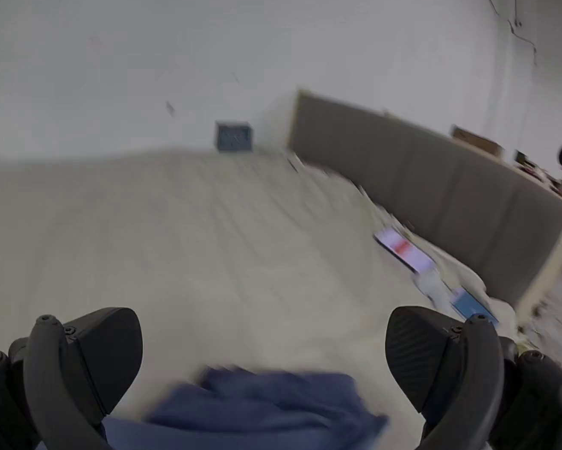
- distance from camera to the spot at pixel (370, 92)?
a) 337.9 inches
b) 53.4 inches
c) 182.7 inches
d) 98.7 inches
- b) 53.4 inches
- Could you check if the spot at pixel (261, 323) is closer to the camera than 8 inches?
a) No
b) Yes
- a) No
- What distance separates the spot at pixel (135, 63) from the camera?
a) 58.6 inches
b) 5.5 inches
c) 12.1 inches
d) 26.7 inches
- d) 26.7 inches
